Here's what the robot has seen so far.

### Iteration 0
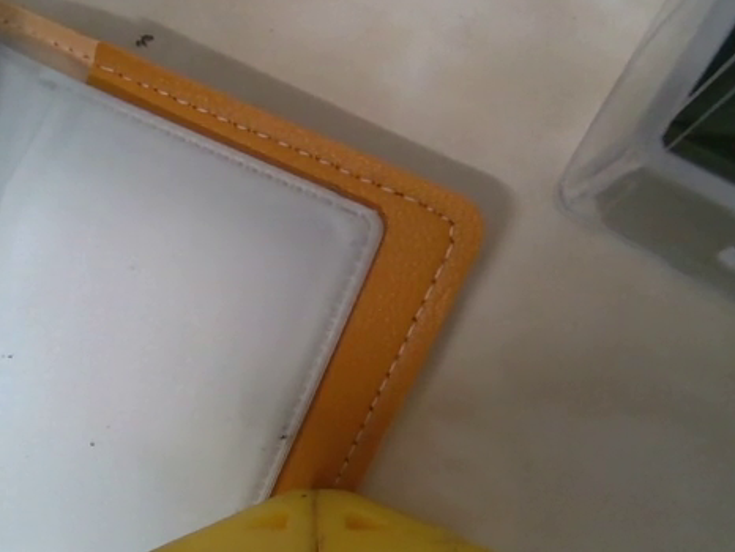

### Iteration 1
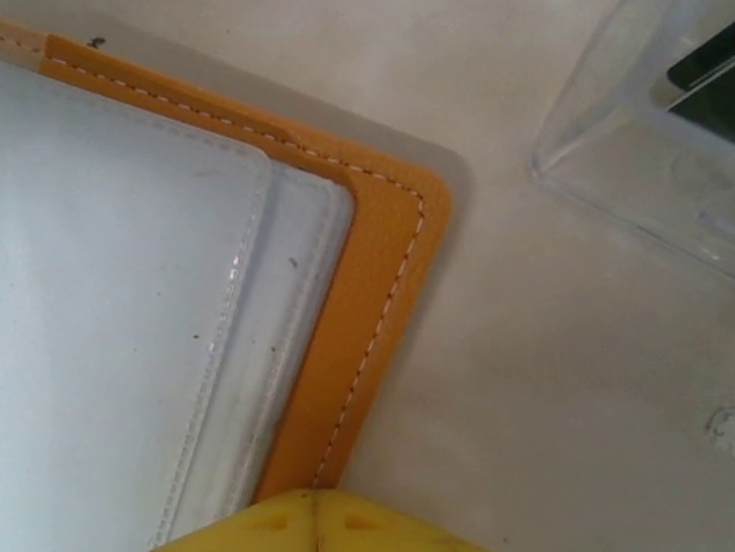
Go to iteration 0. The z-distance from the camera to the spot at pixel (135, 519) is 9 cm.
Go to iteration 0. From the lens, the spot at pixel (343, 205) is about 8 cm away.
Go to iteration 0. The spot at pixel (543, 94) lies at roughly 8 cm from the camera.
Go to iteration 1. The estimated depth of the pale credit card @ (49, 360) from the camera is 8 cm.
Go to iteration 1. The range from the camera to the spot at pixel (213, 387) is 8 cm.
